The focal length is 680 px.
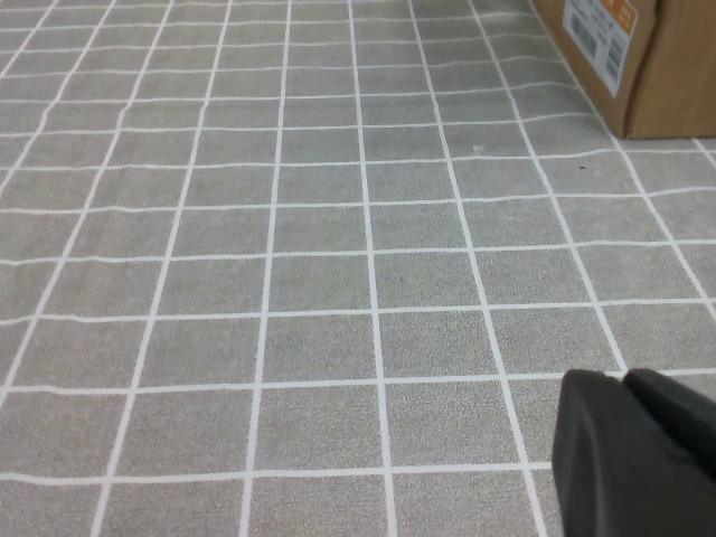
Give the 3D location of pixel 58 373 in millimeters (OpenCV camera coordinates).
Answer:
(-119, 36, 275)

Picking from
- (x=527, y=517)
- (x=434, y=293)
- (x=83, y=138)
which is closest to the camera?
(x=527, y=517)

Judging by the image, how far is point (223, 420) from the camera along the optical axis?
25.7cm

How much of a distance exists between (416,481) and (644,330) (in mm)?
122

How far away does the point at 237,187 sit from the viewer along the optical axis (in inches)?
14.43

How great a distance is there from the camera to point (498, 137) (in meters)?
0.40

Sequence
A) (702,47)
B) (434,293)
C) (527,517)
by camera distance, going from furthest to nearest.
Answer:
(702,47)
(434,293)
(527,517)

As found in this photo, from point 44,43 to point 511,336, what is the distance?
416 mm

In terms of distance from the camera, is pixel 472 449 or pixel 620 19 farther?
pixel 620 19

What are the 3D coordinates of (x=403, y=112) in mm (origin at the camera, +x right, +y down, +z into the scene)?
(30, -106, 420)

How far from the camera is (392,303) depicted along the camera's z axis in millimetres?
300

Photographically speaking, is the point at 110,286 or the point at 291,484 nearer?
the point at 291,484

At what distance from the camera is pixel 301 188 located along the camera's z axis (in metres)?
0.36

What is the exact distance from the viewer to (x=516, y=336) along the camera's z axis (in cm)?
28.4

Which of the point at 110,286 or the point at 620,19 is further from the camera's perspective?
the point at 620,19

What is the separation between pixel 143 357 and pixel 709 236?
0.27 metres

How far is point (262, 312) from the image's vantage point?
298mm

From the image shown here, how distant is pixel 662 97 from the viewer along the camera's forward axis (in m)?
0.37

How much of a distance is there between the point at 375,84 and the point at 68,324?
25.4 cm

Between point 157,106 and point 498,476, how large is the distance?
316mm

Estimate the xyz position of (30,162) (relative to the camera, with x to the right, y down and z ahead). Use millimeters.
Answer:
(-182, -68, 387)

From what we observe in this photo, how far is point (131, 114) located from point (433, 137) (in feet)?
0.61

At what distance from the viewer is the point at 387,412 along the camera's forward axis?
0.26 m
